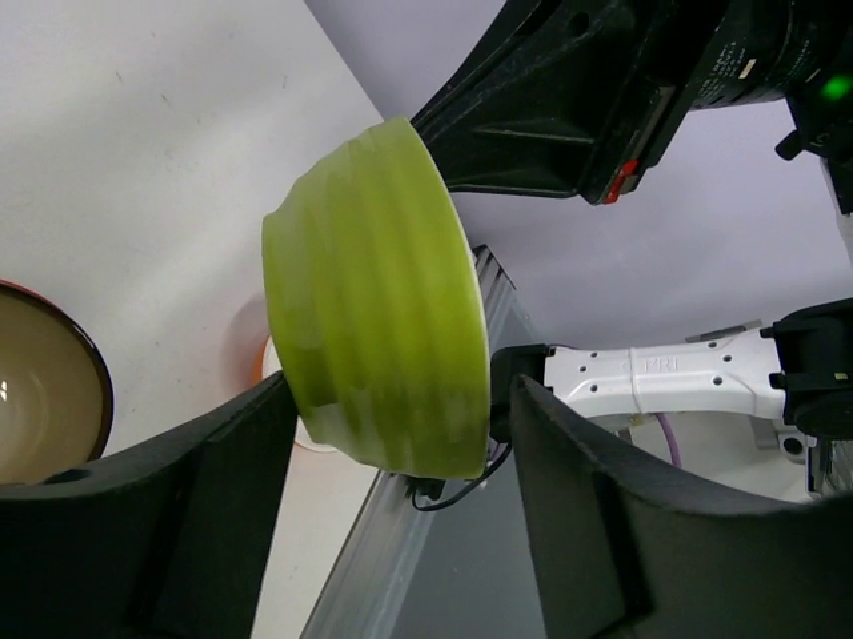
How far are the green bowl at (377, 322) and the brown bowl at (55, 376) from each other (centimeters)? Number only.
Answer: 22
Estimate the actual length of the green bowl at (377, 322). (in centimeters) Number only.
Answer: 9
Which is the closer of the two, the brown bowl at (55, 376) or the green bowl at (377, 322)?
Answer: green bowl
